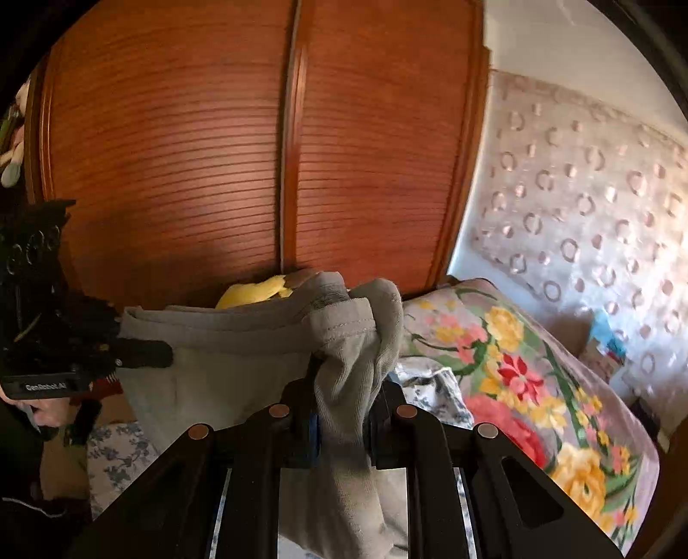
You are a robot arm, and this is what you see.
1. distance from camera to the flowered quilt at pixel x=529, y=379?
approx. 71.0 cm
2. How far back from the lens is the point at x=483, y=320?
approx. 92.8 cm
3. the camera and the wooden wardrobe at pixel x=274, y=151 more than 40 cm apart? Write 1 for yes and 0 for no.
1
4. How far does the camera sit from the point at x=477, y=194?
approx. 180.9 cm
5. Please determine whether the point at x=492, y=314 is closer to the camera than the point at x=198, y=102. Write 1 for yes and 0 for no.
0
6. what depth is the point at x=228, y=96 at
approx. 48.5 cm
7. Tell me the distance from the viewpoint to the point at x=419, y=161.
approx. 84.0 cm
